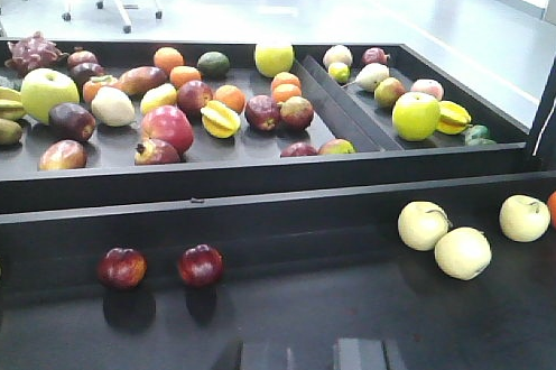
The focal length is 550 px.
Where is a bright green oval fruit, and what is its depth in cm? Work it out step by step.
Position in the image: (212, 64)
Edges: (196, 65), (229, 65)
Size in pixels = 229 - 196 = 33 px
Physical size ≈ 8.5 cm
Depth = focal length · physical size / size in pixels = 550 · 8.5 / 33 = 141.7 cm
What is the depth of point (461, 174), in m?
1.11
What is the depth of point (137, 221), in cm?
82.3
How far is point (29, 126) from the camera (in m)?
1.14
